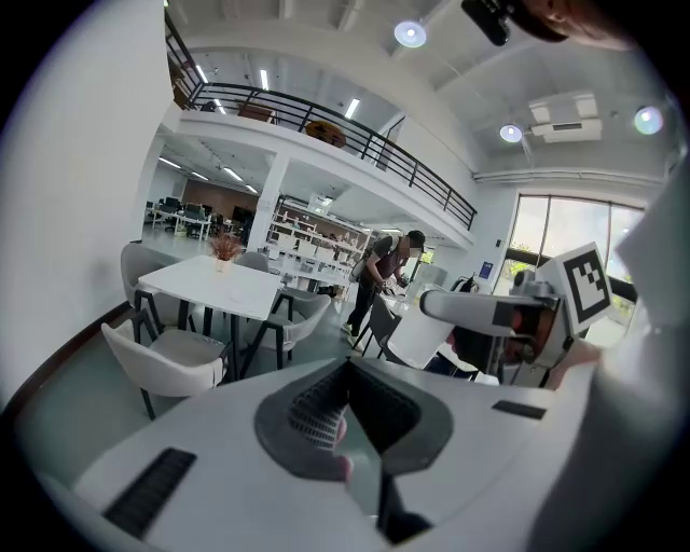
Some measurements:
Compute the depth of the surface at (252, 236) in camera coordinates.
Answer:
2.62 m
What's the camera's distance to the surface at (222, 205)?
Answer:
5.34 m
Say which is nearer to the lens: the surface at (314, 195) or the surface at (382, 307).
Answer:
The surface at (382, 307)
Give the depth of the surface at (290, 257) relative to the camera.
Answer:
3.42 m
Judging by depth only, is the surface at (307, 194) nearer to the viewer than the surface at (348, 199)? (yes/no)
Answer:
No
